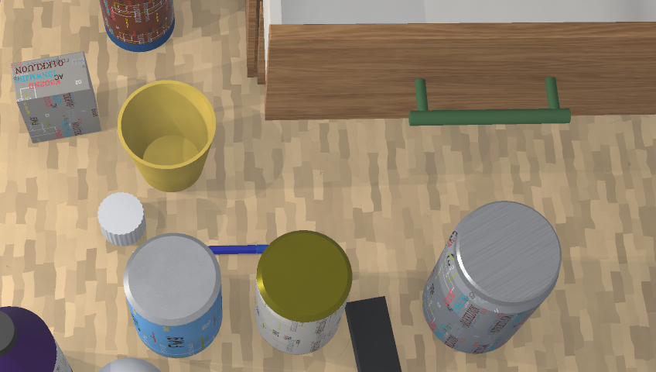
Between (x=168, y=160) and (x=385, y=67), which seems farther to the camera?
(x=168, y=160)

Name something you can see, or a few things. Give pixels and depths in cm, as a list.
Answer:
- cup [167,133]: 101.9 cm
- can [174,294]: 85.7 cm

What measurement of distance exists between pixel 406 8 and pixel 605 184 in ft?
0.865

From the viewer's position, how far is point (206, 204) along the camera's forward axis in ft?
3.293

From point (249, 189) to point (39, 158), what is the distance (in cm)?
18.8

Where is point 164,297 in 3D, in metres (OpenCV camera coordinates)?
(-0.123, 0.084, 0.856)

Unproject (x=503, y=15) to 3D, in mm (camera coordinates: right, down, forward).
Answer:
(144, -140, 931)

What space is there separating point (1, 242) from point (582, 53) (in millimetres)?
511

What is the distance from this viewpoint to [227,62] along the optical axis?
1.059m

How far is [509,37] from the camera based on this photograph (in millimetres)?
779

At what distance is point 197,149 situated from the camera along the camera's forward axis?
3.340 ft

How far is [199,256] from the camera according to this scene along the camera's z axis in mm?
870

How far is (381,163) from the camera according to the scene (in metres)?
1.032

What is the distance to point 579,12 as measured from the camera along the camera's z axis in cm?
93.8

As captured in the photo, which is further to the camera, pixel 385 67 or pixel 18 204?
pixel 18 204

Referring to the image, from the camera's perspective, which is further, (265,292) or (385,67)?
(265,292)

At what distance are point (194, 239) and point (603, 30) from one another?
1.118ft

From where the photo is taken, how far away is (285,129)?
103.7 cm
